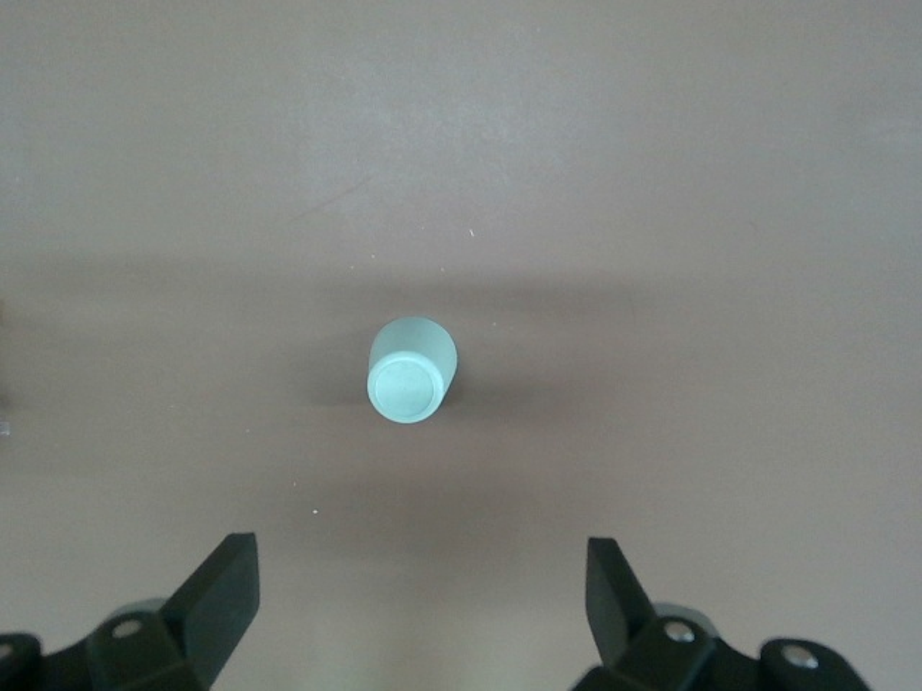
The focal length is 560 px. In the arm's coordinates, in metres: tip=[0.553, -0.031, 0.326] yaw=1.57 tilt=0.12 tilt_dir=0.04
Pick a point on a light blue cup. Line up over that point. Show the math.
Light blue cup: at (414, 353)
Where the gripper would land: (446, 331)
Gap right in the picture ≈ -0.022 m
Gap up in the picture ≈ -0.002 m
Picture right, in the arm's axes = (cos(yaw), sin(yaw)) = (cos(1.57), sin(1.57)) = (0.001, 1.000)
Picture up, in the arm's axes = (-sin(yaw), cos(yaw)) = (-1.000, 0.001)
Move = gap right × picture right + gap up × picture up = -0.022 × (0.001, 1.000) + (-0.002) × (-1.000, 0.001) = (0.002, -0.022) m
New position = tip + move = (0.553, -0.031) + (0.002, -0.022) = (0.555, -0.053) m
Distance to move = √(0.002² + (-0.022)²) = 0.022 m
Lined up to begin with (within 0.02 m)? 0.022 ≥ 0.02, so no
